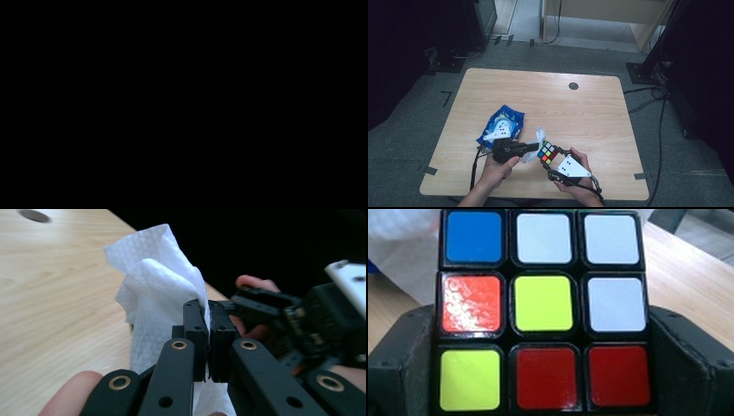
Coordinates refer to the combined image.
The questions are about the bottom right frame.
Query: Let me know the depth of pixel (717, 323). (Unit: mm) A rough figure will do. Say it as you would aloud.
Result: three hundred sixty-seven millimetres
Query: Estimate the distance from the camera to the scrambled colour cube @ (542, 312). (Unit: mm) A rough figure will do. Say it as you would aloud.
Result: ninety millimetres
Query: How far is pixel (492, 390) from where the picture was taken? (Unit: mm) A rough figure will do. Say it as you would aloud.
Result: eighty-four millimetres
